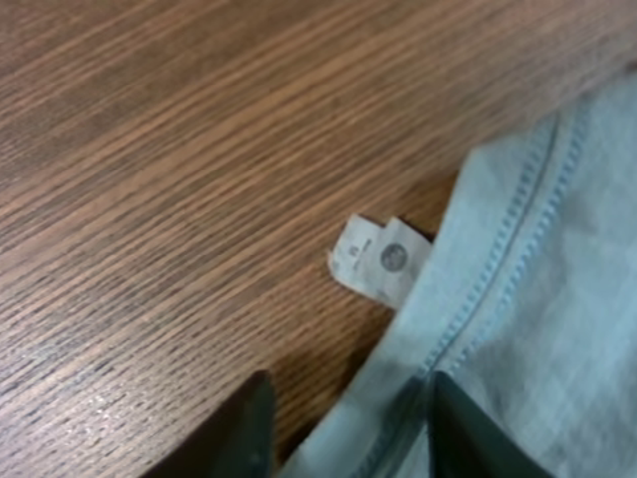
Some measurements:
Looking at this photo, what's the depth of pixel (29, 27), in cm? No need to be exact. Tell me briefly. Roughly 11 centimetres.
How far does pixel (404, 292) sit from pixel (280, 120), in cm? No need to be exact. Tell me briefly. Looks like 5 centimetres.
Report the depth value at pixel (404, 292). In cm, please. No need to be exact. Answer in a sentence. Its depth is about 10 centimetres.
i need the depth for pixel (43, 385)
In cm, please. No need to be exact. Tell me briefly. Approximately 10 centimetres.
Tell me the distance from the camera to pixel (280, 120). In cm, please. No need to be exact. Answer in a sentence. Pixel (280, 120) sits about 11 centimetres away.
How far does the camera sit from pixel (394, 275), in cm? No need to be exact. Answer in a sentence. I'd say 10 centimetres.
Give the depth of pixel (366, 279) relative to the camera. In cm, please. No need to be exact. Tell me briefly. Roughly 10 centimetres from the viewpoint.
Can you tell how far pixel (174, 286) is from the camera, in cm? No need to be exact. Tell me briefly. Estimated at 11 centimetres.
